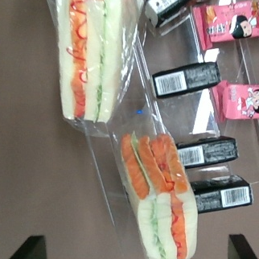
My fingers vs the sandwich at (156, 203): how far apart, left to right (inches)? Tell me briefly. Probably 0.3 inches right.
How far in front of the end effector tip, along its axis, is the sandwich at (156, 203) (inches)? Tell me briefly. Around 3.1 inches forward.
